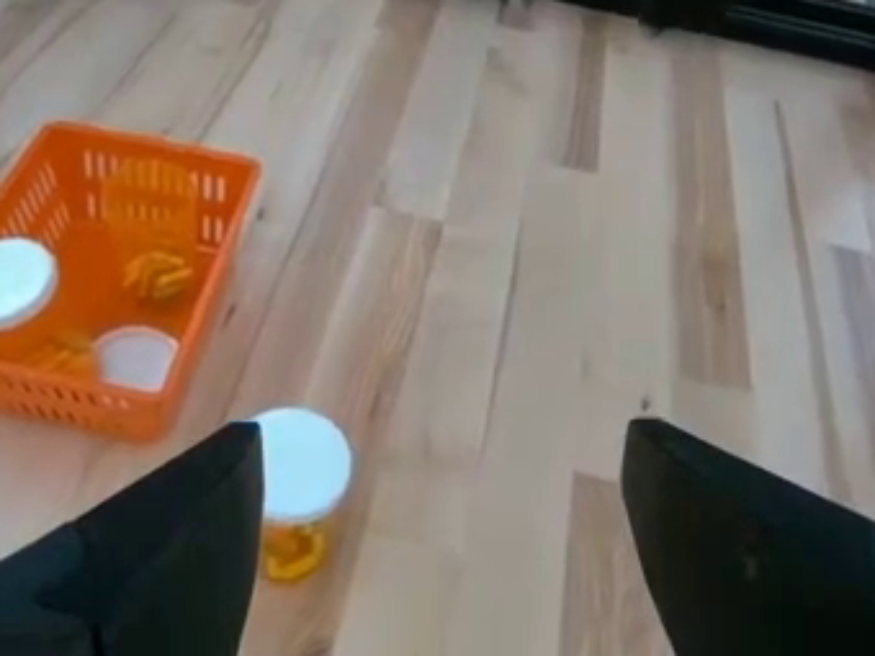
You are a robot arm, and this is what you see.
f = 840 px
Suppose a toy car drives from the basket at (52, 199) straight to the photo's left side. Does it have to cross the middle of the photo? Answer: no
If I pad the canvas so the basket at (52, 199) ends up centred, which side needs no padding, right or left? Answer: right
